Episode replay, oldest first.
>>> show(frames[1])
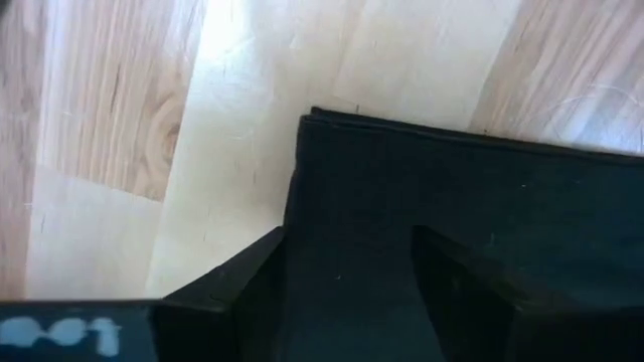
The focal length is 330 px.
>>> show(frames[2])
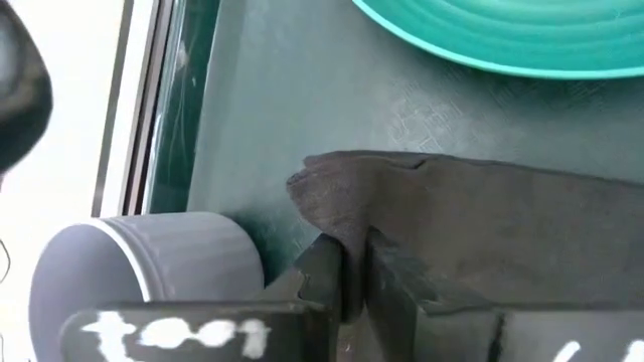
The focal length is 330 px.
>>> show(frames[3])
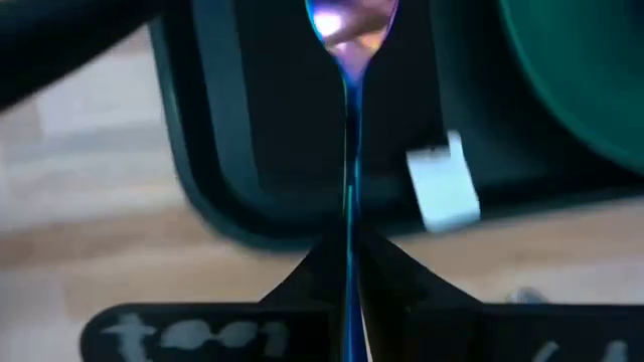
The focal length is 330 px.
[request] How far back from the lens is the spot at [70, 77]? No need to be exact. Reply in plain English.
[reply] Its depth is about 0.22m.
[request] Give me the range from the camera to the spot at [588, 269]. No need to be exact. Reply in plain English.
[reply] 0.23m or so.
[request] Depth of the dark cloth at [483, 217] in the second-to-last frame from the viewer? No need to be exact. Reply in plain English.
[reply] It's 0.16m away.
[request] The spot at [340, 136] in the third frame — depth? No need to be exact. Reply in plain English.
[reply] About 0.22m.
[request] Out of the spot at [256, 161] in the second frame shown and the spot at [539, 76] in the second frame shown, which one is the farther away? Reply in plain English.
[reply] I think the spot at [256, 161] in the second frame shown.
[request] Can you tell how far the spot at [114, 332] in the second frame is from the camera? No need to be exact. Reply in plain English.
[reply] Somewhere near 0.04m.
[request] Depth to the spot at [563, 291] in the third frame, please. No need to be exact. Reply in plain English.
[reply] Its depth is about 0.23m.
